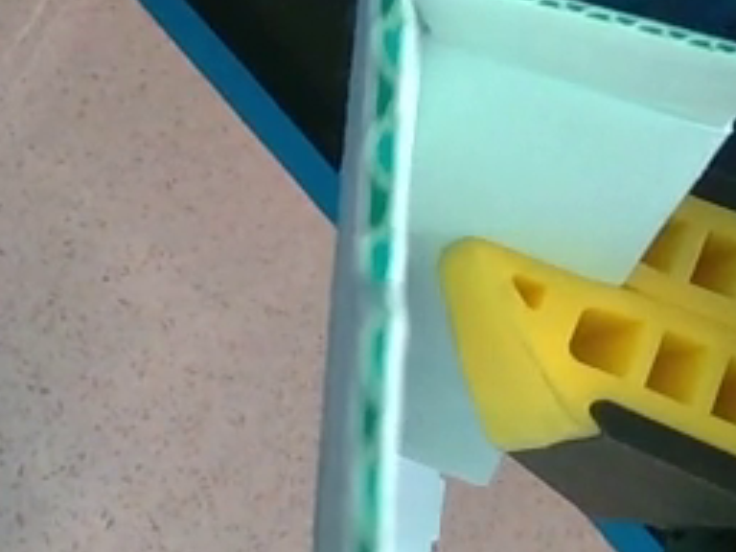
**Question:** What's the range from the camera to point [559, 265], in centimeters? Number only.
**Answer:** 18.6

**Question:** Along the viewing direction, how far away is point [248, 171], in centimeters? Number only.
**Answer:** 73.5

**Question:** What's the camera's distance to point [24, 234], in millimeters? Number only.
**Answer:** 564

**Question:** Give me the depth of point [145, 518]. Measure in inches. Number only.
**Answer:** 19.8

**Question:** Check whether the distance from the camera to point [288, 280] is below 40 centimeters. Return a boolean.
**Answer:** false

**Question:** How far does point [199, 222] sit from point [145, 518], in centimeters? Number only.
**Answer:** 21.7

